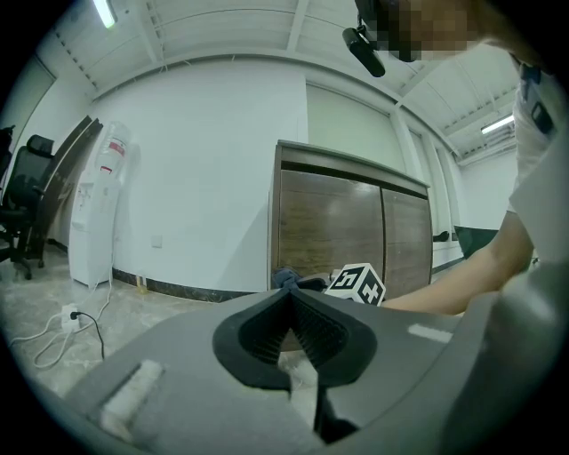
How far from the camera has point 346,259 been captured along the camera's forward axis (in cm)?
36.0

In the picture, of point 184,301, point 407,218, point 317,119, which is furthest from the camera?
point 317,119

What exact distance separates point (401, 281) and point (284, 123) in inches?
50.21

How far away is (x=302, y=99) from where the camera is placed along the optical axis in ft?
3.416

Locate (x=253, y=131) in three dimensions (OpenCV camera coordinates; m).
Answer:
(-0.245, -0.708, 0.907)

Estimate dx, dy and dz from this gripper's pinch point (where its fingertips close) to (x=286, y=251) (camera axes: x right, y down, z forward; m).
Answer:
(-0.005, 0.018, 0.219)

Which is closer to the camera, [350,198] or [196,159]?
[350,198]

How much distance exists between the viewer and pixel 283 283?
11.50 inches

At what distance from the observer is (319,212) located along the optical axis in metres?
0.357

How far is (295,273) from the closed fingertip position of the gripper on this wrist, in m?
0.225

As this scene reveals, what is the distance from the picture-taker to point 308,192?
35.6cm

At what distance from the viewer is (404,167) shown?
1.402 metres

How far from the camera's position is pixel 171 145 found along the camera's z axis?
2.544 ft

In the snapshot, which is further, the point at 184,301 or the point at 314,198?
the point at 184,301

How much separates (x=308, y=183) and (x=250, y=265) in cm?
65.4

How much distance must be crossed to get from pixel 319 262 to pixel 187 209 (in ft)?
2.888

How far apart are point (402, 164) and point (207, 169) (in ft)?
7.394

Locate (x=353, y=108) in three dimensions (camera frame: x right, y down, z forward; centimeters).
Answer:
(90.6, -153.1, 134.9)

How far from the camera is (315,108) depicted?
1218 millimetres

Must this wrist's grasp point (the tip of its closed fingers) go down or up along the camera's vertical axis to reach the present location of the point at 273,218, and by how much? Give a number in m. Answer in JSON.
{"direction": "up", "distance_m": 0.066}

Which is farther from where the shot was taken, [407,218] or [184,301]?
[184,301]

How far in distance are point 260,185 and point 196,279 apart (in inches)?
29.89

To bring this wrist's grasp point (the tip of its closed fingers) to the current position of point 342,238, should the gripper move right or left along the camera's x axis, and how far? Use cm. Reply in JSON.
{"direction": "right", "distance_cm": 15.5}

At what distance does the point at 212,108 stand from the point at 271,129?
0.577 m

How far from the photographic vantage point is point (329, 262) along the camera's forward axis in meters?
0.349

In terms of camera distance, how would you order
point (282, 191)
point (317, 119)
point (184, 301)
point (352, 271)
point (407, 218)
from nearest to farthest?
point (352, 271), point (282, 191), point (407, 218), point (184, 301), point (317, 119)

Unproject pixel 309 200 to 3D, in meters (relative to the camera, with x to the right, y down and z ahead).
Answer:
(0.065, -0.062, 0.355)
